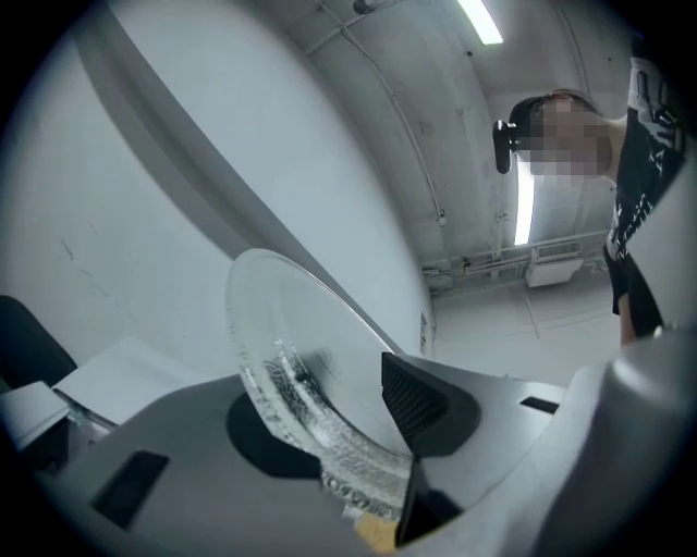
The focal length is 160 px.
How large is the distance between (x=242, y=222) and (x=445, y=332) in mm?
3196

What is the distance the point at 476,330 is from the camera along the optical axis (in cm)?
233.7

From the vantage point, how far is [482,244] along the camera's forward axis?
2.185 m

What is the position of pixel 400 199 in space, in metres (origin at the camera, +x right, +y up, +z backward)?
(0.621, 0.974, -1.922)

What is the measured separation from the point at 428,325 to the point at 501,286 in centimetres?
173.2

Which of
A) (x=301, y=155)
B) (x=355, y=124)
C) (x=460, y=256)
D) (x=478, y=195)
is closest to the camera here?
(x=301, y=155)

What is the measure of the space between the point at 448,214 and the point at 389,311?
175.0cm

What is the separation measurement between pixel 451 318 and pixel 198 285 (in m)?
3.373

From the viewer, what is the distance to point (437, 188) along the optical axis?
1812 millimetres

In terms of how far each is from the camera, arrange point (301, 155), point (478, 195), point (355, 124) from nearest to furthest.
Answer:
point (301, 155) < point (355, 124) < point (478, 195)

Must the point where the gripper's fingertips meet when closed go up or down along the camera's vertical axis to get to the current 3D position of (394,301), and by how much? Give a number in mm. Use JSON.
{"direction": "down", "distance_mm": 161}

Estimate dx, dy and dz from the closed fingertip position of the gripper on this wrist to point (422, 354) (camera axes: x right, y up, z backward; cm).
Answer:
(93.0, -97.7, -185.0)

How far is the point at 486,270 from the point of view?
242.9 cm

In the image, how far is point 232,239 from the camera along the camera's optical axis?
0.532 meters

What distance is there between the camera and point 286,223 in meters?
0.565

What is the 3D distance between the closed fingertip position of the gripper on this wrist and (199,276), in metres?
0.589

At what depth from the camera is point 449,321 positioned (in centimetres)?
271.1

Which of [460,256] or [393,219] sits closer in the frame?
[393,219]

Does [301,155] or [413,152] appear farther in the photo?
[413,152]

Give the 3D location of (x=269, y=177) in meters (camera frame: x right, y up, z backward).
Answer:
(-0.299, 0.364, -0.516)

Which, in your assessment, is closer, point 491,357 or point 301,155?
point 301,155

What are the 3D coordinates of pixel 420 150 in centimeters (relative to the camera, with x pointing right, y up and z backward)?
(79.9, 144.3, -152.8)

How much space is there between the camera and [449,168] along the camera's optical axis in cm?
157.9

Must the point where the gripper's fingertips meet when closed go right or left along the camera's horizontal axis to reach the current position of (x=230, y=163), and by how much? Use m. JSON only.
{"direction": "left", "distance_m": 0.391}

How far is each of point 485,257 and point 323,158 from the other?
2.853 meters

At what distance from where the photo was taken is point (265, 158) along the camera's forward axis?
0.504 m

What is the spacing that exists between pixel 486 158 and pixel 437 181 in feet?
2.199
